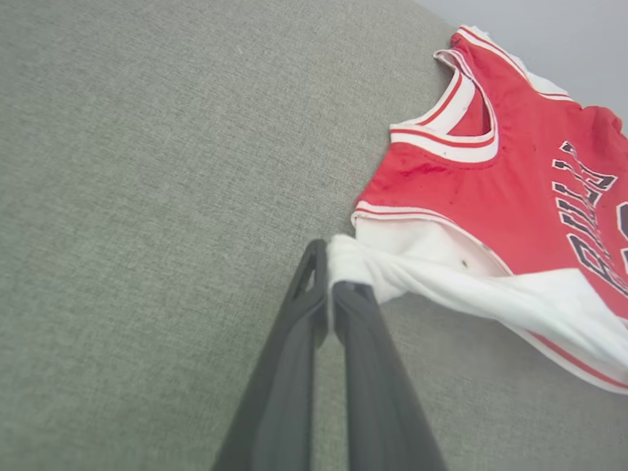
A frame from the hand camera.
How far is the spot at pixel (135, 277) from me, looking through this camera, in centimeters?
I'd say 14.6 cm.
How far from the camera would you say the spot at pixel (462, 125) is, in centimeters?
Looks like 24.1 cm.
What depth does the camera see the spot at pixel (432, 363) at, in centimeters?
16.9 cm.
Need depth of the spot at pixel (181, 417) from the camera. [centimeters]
Around 13.6 cm.
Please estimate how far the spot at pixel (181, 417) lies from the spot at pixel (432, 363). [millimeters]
They're about 122 mm apart.
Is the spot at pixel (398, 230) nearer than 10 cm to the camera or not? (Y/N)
N
